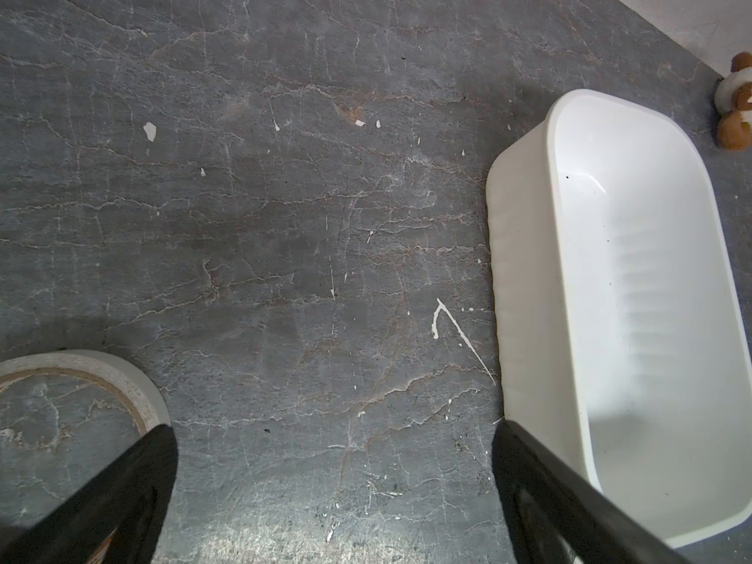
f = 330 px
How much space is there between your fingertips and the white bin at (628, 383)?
Around 29.8 cm to the white bin.
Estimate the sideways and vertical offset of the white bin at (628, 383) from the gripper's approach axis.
The gripper should go 24.1 cm right and 11.3 cm down.
